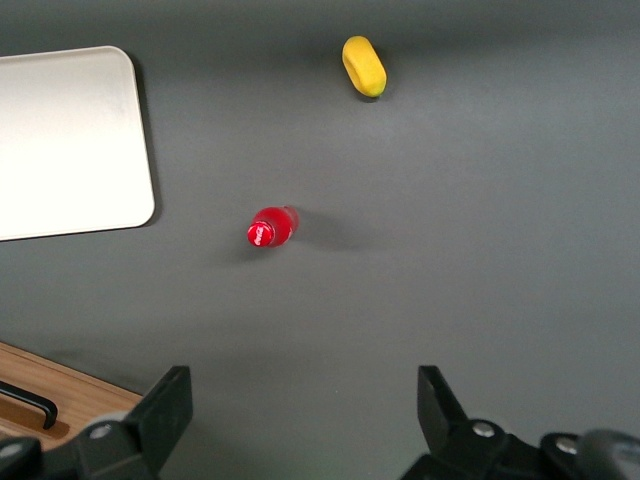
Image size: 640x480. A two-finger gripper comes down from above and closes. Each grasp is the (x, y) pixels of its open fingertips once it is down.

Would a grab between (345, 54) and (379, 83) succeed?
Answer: No

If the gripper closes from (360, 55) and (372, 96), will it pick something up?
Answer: No

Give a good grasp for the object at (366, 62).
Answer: [[342, 79], [383, 58]]

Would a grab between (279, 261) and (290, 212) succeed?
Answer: No

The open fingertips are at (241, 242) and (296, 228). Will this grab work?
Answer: Yes

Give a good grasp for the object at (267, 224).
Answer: [[260, 262], [278, 202]]

